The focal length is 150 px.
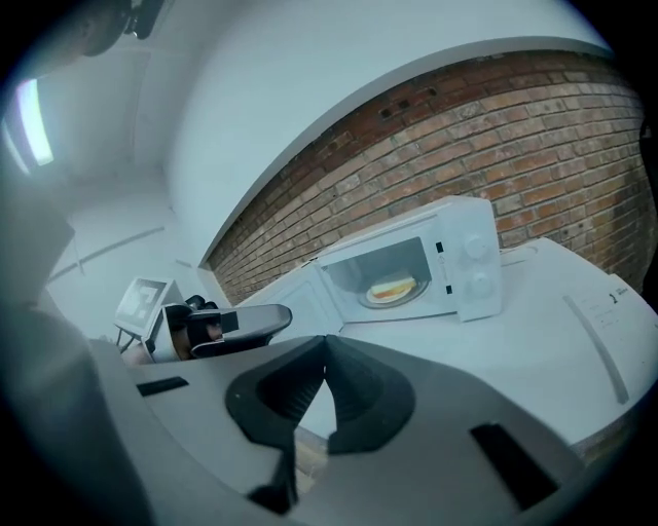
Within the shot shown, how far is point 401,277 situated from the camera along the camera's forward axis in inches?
17.85

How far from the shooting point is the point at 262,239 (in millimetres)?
1007

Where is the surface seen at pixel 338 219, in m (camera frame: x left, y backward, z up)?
(-0.040, -0.684, 0.193)

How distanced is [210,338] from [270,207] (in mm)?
865

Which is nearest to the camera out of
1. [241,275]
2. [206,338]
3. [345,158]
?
[206,338]

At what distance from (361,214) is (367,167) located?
0.610 feet

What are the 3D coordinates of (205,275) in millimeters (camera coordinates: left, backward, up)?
(1694, -1779, -186)

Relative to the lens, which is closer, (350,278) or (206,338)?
(206,338)

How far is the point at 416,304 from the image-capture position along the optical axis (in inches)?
14.39

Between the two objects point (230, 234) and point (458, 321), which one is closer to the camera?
point (458, 321)

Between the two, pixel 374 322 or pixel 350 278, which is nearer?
pixel 374 322

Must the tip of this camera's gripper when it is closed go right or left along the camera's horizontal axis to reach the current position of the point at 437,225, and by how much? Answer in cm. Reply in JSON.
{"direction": "right", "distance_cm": 21.5}

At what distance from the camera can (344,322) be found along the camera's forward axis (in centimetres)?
49.7

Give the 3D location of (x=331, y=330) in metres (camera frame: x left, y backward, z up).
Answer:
(-0.005, -0.440, -0.203)

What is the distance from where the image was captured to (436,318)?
33.5 centimetres

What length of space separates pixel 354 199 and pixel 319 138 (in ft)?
1.04

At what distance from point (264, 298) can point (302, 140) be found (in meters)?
0.59

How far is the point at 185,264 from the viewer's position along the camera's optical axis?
164.4 cm

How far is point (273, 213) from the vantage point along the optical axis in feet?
2.83

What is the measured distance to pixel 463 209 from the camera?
20.8cm

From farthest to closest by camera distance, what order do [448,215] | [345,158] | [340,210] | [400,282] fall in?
[340,210] > [345,158] > [400,282] > [448,215]

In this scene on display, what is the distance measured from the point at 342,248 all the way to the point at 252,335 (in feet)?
0.99

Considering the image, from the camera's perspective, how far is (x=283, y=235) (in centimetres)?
89.2

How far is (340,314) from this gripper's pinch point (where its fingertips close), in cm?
39.5

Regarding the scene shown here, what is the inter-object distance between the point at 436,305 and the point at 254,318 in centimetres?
38.7

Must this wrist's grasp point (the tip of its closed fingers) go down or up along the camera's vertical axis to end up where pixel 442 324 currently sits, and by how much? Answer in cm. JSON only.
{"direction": "down", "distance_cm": 9.5}

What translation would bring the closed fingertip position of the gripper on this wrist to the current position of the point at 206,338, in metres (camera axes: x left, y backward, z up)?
(0.114, -0.013, -0.022)
